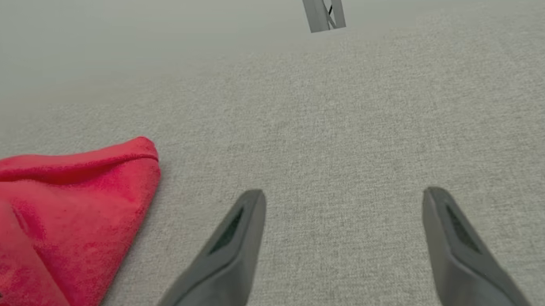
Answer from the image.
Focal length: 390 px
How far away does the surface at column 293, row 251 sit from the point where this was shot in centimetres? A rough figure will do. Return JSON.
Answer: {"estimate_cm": 19}
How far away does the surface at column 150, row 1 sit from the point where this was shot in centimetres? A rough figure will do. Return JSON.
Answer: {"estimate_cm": 69}
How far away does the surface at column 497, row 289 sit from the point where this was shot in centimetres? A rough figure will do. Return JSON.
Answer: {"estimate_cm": 7}
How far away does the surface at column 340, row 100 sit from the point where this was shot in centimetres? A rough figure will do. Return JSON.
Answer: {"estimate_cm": 27}
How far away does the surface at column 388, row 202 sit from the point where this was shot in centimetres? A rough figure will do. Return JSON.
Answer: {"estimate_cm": 19}
